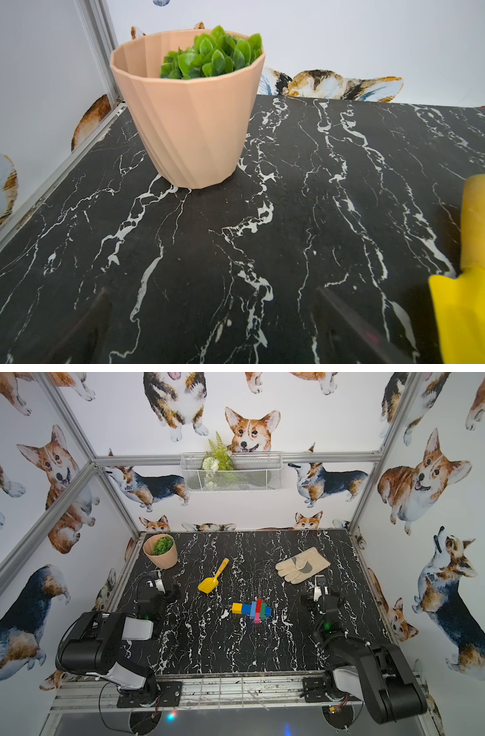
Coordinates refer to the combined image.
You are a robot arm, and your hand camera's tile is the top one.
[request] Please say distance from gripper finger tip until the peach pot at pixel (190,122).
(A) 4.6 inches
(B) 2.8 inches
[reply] A
